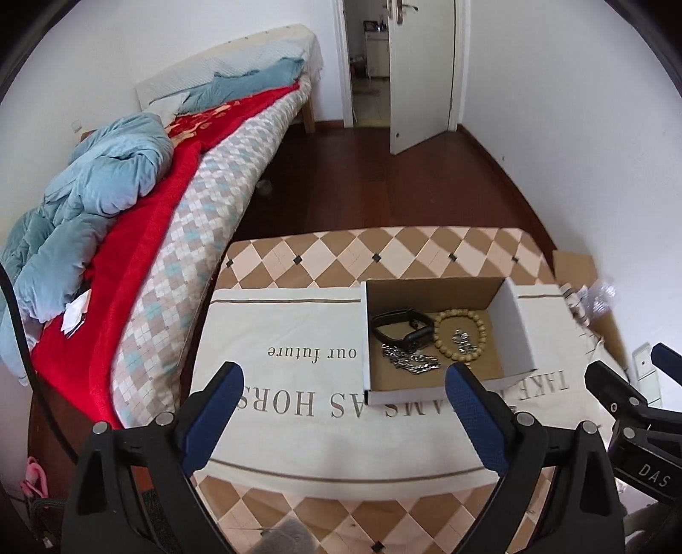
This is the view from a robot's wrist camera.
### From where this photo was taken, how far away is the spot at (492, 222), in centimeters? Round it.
roughly 108 cm

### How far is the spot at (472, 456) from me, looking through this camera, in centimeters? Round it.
roughly 22 cm

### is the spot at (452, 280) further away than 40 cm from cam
no

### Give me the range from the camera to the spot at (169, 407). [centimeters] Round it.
roughly 31 cm

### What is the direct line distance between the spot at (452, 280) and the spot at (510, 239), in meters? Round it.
roughly 0.23 m

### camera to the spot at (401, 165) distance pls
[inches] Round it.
roughly 55 in

